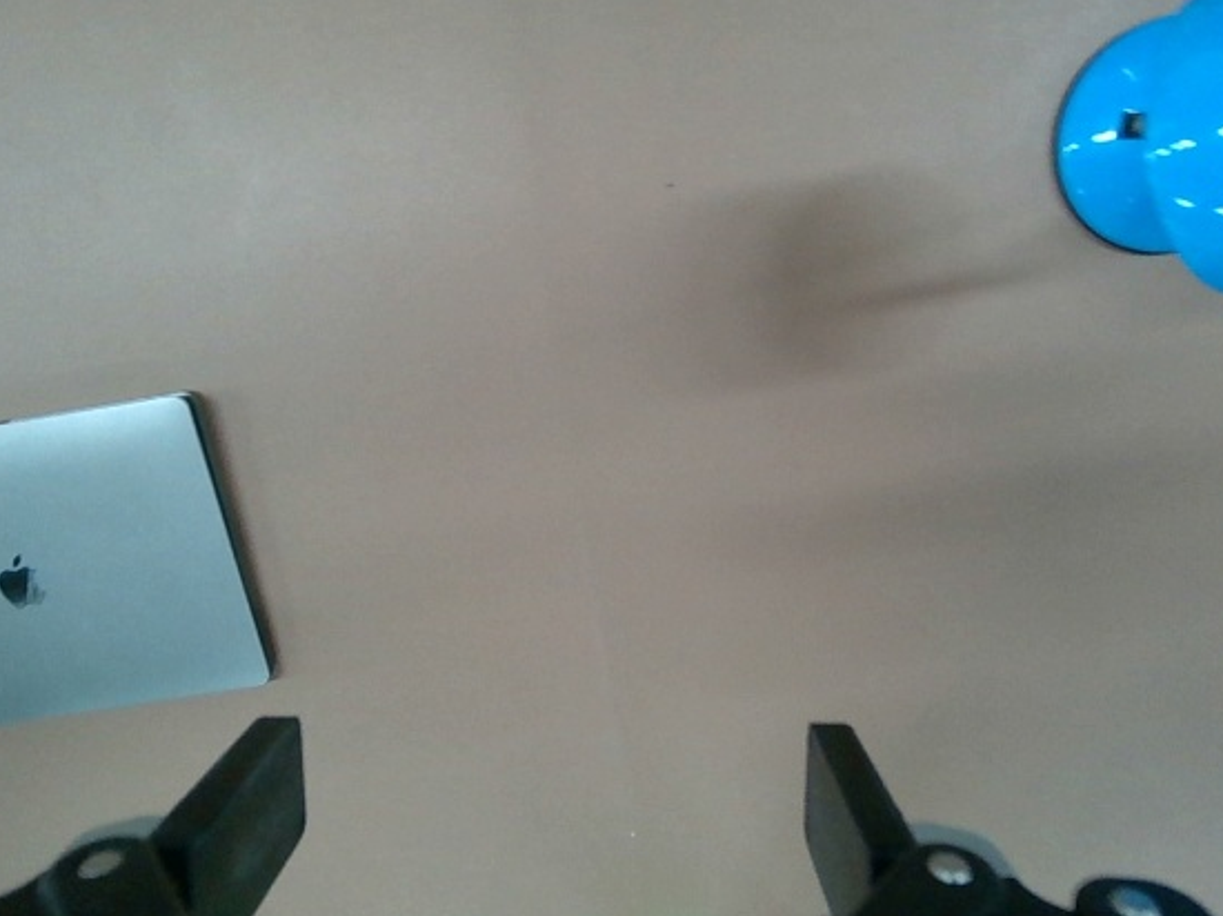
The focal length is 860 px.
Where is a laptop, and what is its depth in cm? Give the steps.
Pixel: (72, 574)
Edges: (44, 415), (88, 710)
Size in pixels = √((88 - 44)² + (710 - 415)²) = 298 px
Actual size ≈ 21.3 cm
Depth = focal length × actual size / size in pixels = 860 × 21.3 / 298 = 61.5 cm
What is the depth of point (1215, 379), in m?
0.56
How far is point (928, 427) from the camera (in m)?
0.57
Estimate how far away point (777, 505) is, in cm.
58.2
